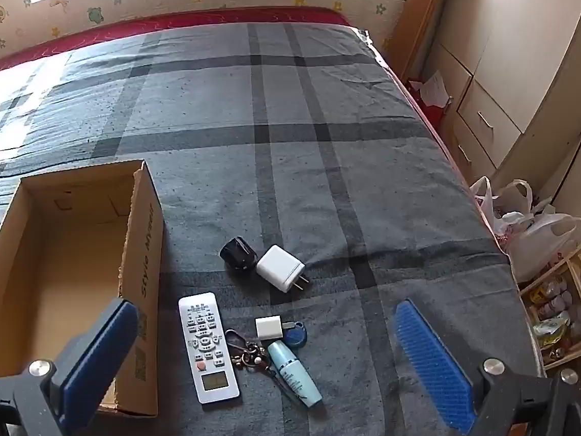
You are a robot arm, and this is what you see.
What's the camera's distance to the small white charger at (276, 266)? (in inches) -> Roughly 15.5 inches
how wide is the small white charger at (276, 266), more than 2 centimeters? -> Yes
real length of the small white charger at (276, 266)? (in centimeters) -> Roughly 6.9 centimeters
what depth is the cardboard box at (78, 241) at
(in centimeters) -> Roughly 42.1 centimeters
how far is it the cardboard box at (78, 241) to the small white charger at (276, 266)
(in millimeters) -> Roughly 306 millimeters
